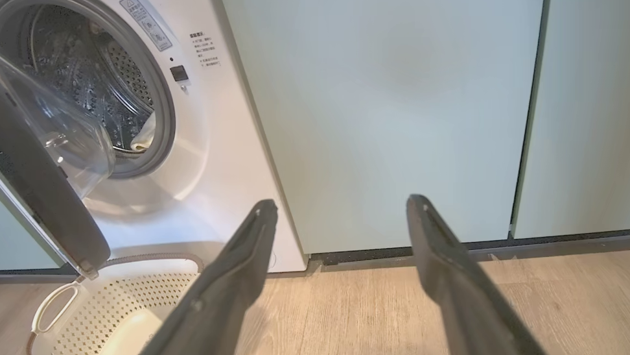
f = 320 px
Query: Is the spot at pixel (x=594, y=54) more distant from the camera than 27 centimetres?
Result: yes
